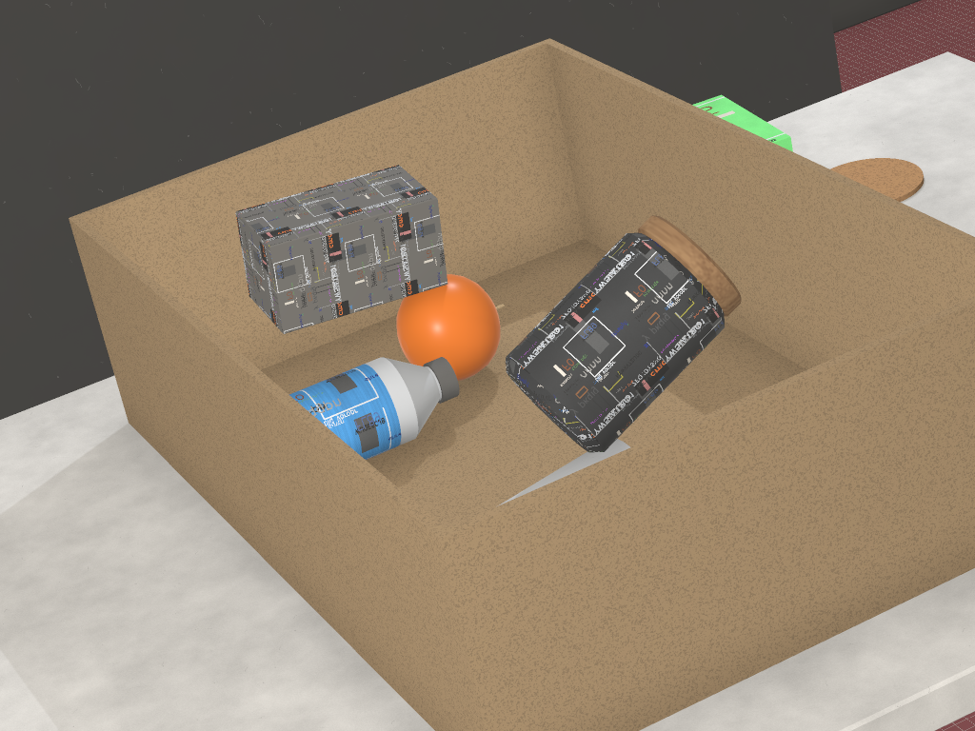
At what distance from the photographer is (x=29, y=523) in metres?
1.827

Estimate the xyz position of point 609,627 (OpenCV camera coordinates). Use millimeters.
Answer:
(68, 145, 1436)

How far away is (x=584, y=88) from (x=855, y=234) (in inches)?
13.88

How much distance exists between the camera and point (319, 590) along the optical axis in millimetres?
1623

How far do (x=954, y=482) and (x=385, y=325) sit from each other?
0.597 m

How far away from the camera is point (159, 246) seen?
189.1cm

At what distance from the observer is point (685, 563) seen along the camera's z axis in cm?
144.5

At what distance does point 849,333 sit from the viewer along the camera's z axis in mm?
1725

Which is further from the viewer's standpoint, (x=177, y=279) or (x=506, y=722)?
(x=177, y=279)

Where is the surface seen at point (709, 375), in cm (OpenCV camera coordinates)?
(15.6, 0.7, 182.0)

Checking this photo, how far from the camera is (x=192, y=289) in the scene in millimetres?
1916

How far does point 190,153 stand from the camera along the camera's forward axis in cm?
220.5

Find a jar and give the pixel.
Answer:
(624, 333)

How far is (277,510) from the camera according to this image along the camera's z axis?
5.386 ft

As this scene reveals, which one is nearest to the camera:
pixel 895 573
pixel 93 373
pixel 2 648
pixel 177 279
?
pixel 895 573

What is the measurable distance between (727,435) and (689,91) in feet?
3.357

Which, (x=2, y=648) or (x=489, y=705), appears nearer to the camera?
(x=489, y=705)

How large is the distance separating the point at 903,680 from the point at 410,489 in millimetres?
421
